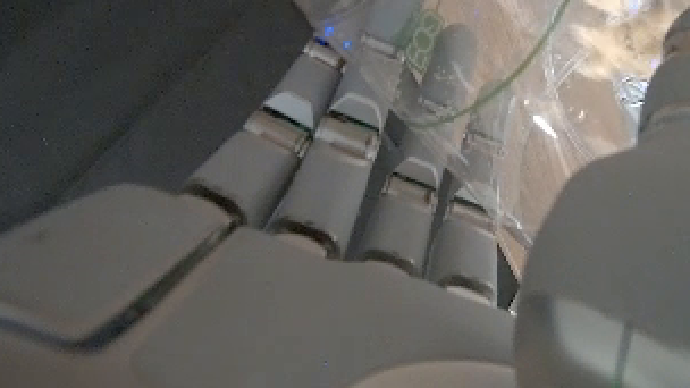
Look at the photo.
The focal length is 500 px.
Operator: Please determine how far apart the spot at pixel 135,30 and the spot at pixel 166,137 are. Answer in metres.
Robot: 0.082
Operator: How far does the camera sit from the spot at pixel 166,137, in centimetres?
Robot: 46.1
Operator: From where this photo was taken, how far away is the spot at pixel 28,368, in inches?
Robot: 2.3
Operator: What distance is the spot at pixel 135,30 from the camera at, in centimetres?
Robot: 43.6
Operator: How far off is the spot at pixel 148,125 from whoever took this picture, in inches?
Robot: 17.8
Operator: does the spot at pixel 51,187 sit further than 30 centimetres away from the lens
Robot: Yes
